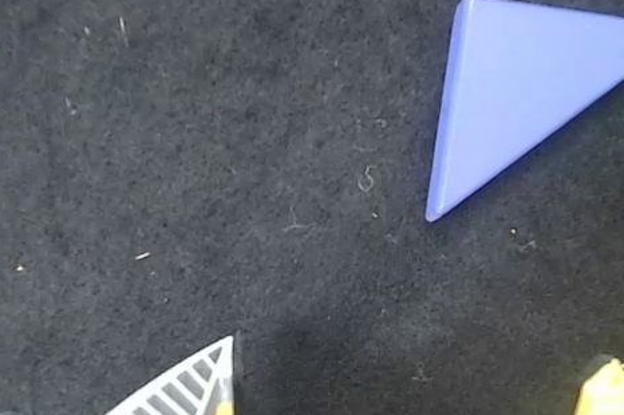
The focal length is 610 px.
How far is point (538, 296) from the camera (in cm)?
13.9
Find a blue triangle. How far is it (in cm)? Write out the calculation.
Pixel: (528, 64)
Opposite edges: (462, 0), (559, 128)
Apparent size = √((559 − 462)² + (128 − 0)²) = 161 px
Physical size ≈ 3.4 cm
Depth = focal length × physical size ÷ apparent size = 610 × 3.4 ÷ 161 = 12.9 cm
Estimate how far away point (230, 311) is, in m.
0.139
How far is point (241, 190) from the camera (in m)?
0.138
